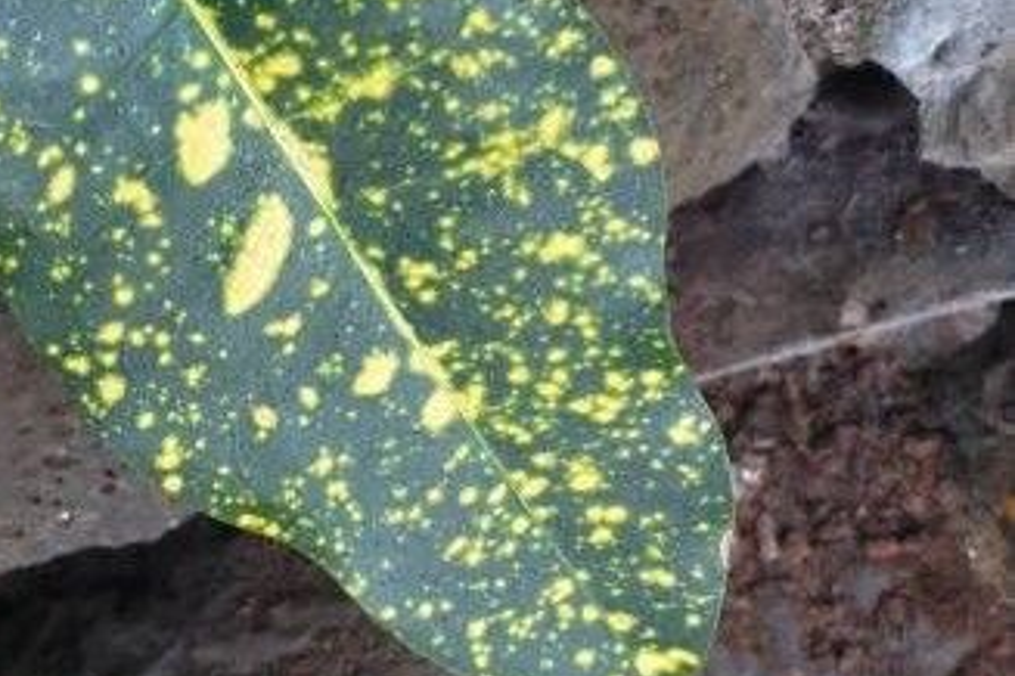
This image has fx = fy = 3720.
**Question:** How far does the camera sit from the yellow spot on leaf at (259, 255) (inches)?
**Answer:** Approximately 18.6 inches

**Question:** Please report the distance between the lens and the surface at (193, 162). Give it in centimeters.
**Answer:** Approximately 46.9 centimeters

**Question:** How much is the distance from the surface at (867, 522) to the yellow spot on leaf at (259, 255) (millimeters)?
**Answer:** Approximately 156 millimeters

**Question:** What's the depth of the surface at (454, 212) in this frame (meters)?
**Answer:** Approximately 0.474 meters

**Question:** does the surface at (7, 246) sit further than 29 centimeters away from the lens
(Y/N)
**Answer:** Y

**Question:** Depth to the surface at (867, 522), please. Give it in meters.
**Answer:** Approximately 0.586 meters

